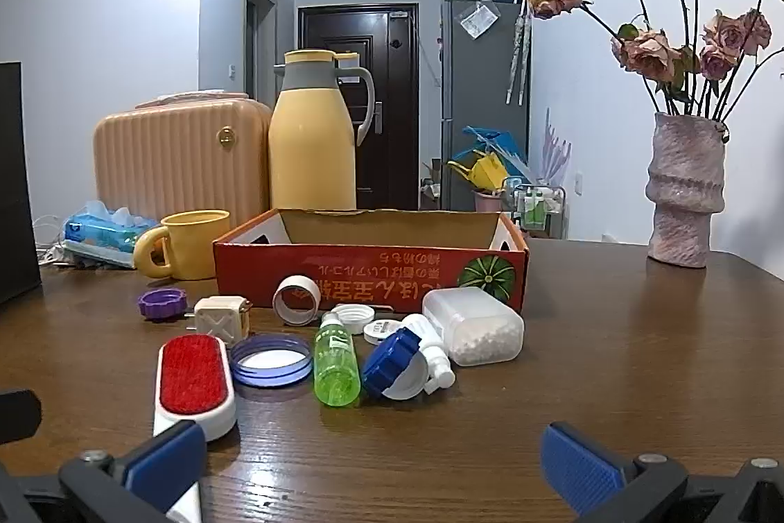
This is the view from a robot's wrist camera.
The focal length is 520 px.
If the green spray bottle at x=335, y=369's image x-coordinate (increasing rightward) were mistakenly reported using the purple cap at x=161, y=303's, would the value be too small or too large? Answer: Too small
With a horizontal ruler's zero at the left edge of the photo, which has the larger reading, the purple cap at x=161, y=303 or the green spray bottle at x=335, y=369? Answer: The green spray bottle
In a re-render with exponential distance fog, which would show weaker contrast, the green spray bottle at x=335, y=369 or the purple cap at x=161, y=303? Answer: The purple cap
